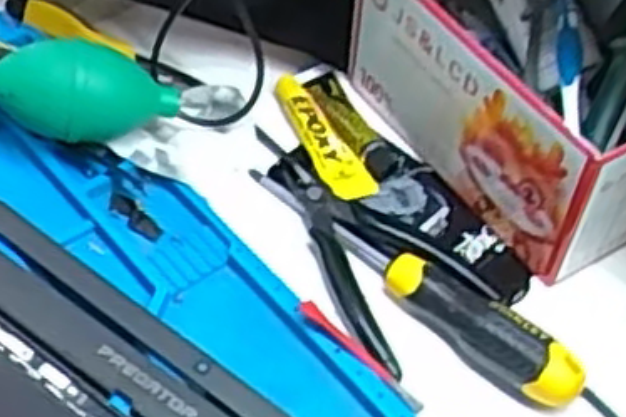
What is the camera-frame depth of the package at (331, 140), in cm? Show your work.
Edges: (281, 75), (361, 200)
Actual span across the view ≈ 8.0 cm
Span in the image = √((361 - 281)² + (200 - 75)²) = 148 px
Focal length ≈ 1070 px
Distance from the camera = focal length × actual span / span in the image = 1070 × 8.0 / 148 = 57.8 cm
